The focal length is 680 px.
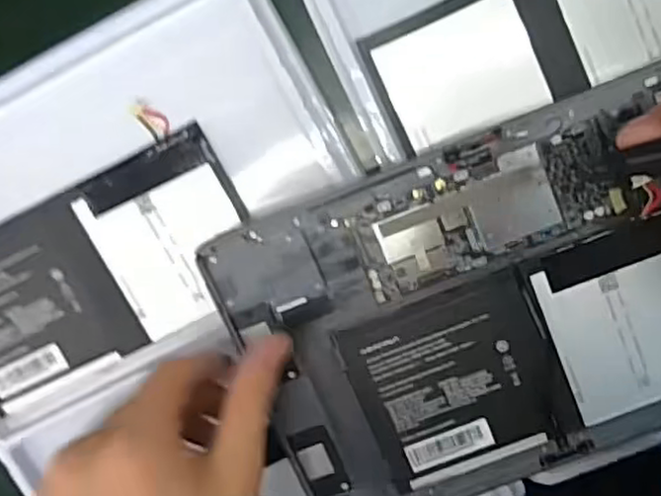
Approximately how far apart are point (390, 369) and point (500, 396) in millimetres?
56

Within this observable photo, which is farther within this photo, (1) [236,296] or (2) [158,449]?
(1) [236,296]

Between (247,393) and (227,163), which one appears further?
(227,163)

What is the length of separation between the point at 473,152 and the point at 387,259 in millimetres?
64

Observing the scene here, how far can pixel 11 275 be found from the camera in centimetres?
37.9

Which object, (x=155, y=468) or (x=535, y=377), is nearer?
(x=155, y=468)

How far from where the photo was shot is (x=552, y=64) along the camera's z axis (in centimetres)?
32.4

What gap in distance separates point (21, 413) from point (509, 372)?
0.865 feet

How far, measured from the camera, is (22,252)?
376 mm

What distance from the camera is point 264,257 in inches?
12.91

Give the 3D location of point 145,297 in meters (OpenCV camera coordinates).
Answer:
(-0.094, 0.026, 0.374)

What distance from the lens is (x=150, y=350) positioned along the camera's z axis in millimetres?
378

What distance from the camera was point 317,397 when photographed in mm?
341

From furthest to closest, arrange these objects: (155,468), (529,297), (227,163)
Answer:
(227,163) → (529,297) → (155,468)

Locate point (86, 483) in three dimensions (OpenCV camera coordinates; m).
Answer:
(-0.090, 0.089, 0.275)

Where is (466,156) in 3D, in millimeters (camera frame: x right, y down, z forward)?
(63, -42, 305)

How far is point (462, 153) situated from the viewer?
0.999 feet

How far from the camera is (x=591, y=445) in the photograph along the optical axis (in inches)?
12.93

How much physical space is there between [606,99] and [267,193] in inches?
6.71

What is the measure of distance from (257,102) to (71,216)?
0.368 ft

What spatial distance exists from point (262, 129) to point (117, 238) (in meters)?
0.095

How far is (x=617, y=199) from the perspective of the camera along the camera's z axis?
0.304 metres

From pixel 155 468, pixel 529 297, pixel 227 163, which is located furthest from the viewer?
pixel 227 163
